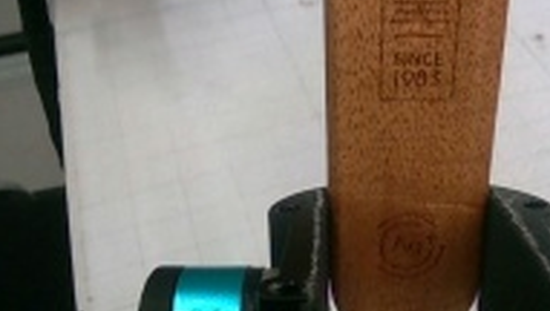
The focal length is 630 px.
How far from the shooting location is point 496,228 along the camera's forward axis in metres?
0.09

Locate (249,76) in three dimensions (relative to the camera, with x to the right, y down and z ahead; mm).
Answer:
(-13, -42, 344)

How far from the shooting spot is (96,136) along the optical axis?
32.2 centimetres

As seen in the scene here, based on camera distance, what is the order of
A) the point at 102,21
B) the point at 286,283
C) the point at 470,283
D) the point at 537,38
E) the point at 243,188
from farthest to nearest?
the point at 102,21 > the point at 537,38 > the point at 243,188 > the point at 470,283 > the point at 286,283

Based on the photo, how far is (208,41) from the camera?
37.0 centimetres

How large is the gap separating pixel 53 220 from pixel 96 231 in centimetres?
14.4

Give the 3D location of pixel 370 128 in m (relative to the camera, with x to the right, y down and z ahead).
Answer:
(0.014, -0.004, 0.089)

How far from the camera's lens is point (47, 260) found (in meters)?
0.38

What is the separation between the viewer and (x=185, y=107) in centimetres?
33.1

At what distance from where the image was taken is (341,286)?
9.8 centimetres

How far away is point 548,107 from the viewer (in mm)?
304

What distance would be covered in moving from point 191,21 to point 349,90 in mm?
310

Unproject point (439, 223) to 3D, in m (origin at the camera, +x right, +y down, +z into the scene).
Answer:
(0.025, 0.010, 0.092)

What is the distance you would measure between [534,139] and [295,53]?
138mm

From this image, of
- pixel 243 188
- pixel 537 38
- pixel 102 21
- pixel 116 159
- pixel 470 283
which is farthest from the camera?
pixel 102 21

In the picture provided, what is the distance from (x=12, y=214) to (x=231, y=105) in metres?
0.17

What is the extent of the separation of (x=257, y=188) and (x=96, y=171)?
0.08m

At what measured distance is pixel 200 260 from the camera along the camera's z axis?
26.2cm

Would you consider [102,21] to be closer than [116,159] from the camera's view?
No

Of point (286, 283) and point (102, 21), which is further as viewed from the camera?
point (102, 21)

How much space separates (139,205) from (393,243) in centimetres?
20.8

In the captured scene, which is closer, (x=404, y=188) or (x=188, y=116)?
(x=404, y=188)

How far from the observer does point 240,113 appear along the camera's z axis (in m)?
0.32
